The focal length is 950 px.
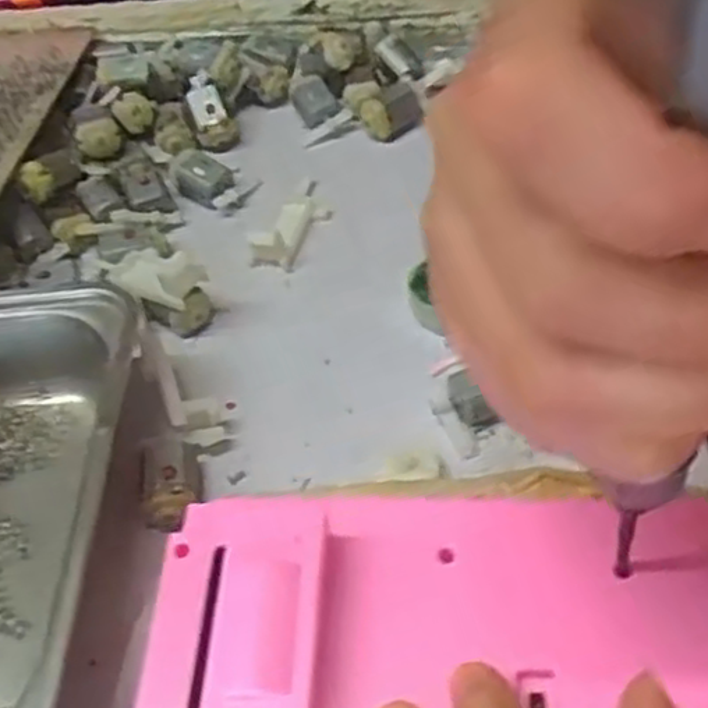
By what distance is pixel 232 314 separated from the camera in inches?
15.55

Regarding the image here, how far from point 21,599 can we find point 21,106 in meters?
0.243

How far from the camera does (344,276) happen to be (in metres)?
0.410

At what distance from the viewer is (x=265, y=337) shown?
1.259ft

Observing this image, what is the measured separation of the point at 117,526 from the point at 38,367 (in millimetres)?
71

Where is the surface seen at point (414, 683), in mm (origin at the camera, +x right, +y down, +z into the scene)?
(15, 78, 229)

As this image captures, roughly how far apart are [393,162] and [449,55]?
3.33 inches

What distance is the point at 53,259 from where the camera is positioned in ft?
1.349

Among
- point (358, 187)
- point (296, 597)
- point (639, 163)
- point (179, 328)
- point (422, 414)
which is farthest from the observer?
point (358, 187)

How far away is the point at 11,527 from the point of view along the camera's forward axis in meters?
0.328

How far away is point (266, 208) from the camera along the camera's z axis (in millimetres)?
439

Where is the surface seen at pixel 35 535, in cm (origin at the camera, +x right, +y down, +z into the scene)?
(-10.6, 6.0, 32.6)

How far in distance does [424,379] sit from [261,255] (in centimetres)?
9.8

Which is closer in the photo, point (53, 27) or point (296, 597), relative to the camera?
point (296, 597)

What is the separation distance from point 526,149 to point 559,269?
0.070ft

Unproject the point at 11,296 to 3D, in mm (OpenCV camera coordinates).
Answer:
(-123, -21, 349)

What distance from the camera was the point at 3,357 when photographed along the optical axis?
1.176ft

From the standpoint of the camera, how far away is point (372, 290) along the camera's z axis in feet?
1.319

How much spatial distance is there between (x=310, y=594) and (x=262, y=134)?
30.0cm

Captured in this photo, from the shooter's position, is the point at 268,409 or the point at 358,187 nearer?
the point at 268,409

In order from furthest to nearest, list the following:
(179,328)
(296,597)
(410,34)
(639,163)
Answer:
(410,34)
(179,328)
(296,597)
(639,163)

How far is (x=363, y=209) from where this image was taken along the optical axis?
431mm

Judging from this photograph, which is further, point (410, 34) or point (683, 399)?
point (410, 34)
